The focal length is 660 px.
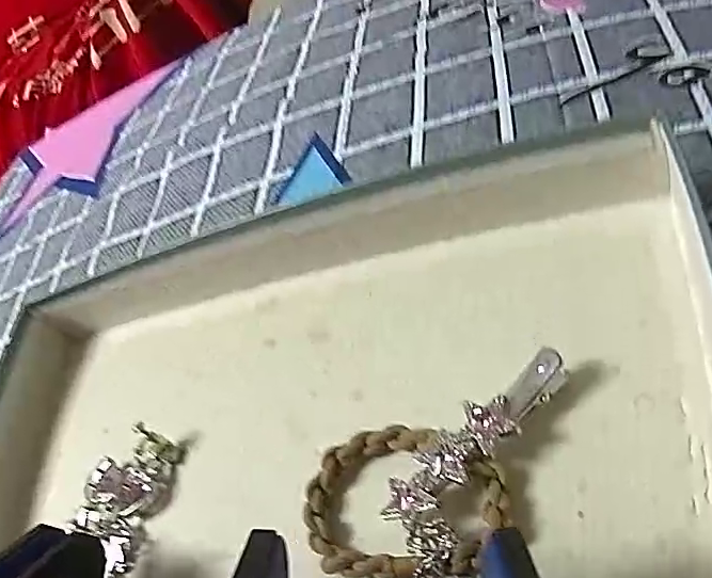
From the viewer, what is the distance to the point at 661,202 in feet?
0.64

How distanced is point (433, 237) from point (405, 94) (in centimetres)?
10.6

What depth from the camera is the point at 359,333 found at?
222 millimetres

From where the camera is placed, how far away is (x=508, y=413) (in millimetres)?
166

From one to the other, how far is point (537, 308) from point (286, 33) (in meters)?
0.30

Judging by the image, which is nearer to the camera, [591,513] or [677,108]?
[591,513]

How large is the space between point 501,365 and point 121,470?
0.484 ft

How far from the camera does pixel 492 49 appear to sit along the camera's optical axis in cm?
29.3

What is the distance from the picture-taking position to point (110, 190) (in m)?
0.40

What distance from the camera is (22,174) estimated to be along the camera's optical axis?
1.759 feet

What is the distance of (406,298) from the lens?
22.2cm

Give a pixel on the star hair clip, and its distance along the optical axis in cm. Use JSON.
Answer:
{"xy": [453, 478], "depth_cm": 16.1}

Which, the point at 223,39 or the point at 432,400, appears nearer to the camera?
the point at 432,400

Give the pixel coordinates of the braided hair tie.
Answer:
(354,564)

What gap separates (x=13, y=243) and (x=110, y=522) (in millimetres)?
309

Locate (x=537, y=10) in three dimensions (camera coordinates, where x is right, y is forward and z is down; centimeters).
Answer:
(8.7, 29.7, -14.1)

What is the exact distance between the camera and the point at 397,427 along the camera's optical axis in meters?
0.18

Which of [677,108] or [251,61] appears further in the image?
[251,61]

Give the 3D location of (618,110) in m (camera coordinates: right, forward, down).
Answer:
(0.099, 0.232, -0.071)
